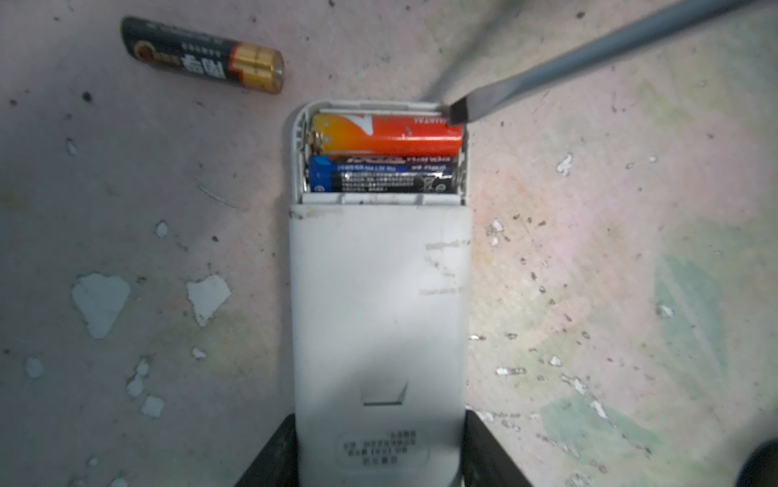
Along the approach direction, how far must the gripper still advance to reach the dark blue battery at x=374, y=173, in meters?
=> 0.019 m
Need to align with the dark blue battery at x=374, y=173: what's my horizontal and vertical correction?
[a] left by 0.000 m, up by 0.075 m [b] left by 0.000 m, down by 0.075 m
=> [a]
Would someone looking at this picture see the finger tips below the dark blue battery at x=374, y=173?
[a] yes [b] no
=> [a]
